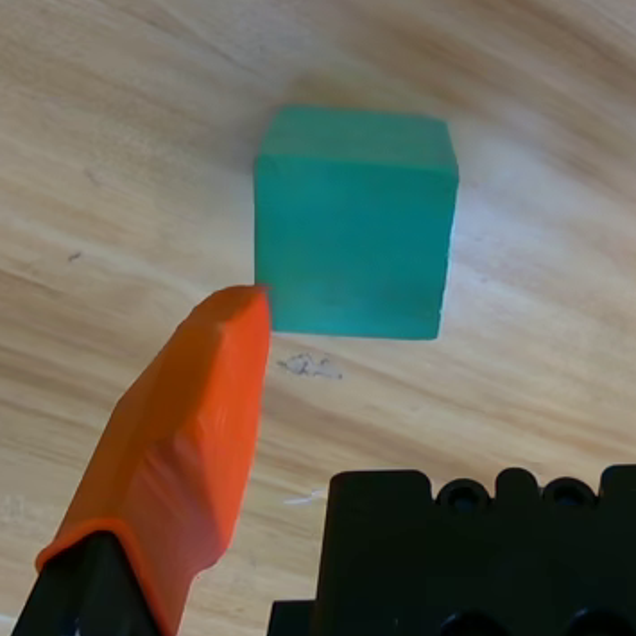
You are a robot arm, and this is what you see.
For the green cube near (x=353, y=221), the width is 0.04 m.
